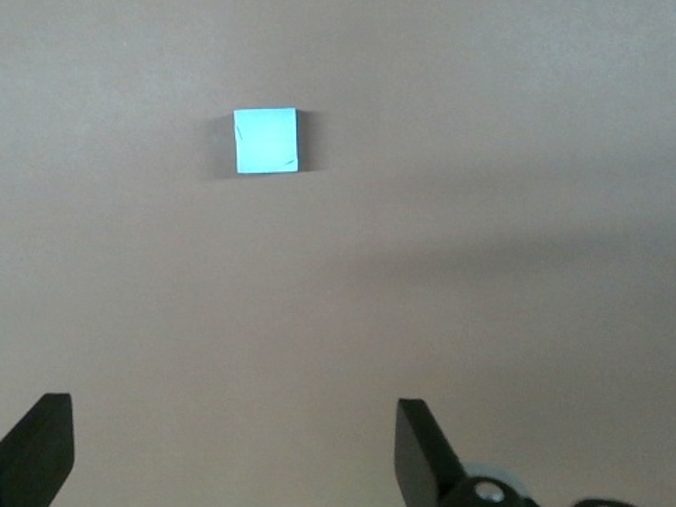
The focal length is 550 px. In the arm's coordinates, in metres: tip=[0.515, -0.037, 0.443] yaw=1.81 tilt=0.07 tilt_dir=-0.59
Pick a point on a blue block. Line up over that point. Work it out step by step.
Blue block: at (262, 130)
Spot straight below the gripper: (282, 224)
Error right in the image ≈ -0.016 m
Error up in the image ≈ 0.100 m
Image right, in the arm's axes = (cos(yaw), sin(yaw)) = (cos(1.81), sin(1.81)) = (-0.237, 0.972)
Image up, in the arm's axes = (-sin(yaw), cos(yaw)) = (-0.972, -0.237)
Move = error right × image right + error up × image up = -0.016 × (-0.237, 0.972) + 0.100 × (-0.972, -0.237) = (-0.093, -0.039) m
New position = tip + move = (0.515, -0.037) + (-0.093, -0.039) = (0.422, -0.076) m
Distance to move = √((-0.093)² + (-0.039)²) = 0.101 m
Already lined up (within 0.02 m)? 0.101 ≥ 0.02, so no
